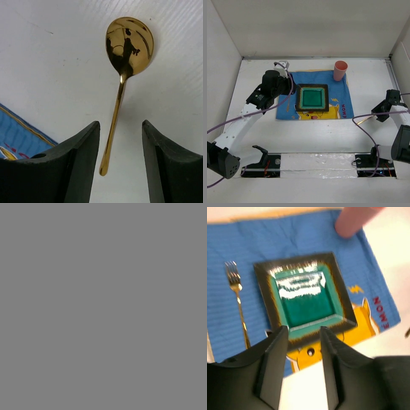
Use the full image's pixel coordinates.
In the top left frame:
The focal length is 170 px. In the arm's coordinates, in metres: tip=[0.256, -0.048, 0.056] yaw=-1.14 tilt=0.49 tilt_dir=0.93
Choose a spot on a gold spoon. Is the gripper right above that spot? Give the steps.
Gold spoon: pixel (126, 44)
Where the gripper would land: (128, 109)
Gap right in the image ~ 0.003 m
Gap up in the image ~ 0.066 m
Image right, in the arm's axes = (cos(yaw), sin(yaw)) = (cos(-1.14), sin(-1.14)) = (0.418, -0.909)
Image up, in the arm's axes = (-sin(yaw), cos(yaw)) = (0.909, 0.418)
Move = gap right * image right + gap up * image up = 0.003 * (0.418, -0.909) + 0.066 * (0.909, 0.418) = (0.061, 0.025) m
Goal = tip + move = (0.256, -0.048) + (0.061, 0.025) = (0.317, -0.023) m
Length of the move = sqrt(0.061**2 + 0.025**2) = 0.066 m
Lined up (within 0.02 m)? 0.066 >= 0.02, so no
